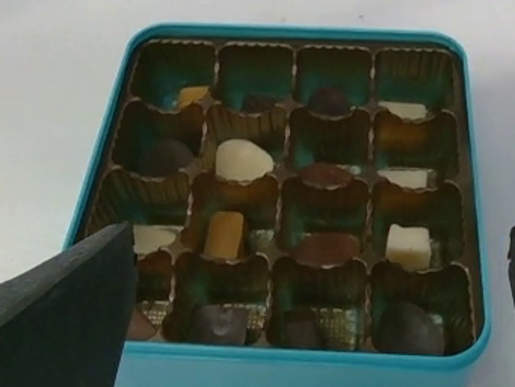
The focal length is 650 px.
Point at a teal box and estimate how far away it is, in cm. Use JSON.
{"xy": [257, 73], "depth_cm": 36.4}
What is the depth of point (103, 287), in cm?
12.5
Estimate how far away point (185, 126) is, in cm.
34.9
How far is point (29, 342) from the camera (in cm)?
9.5
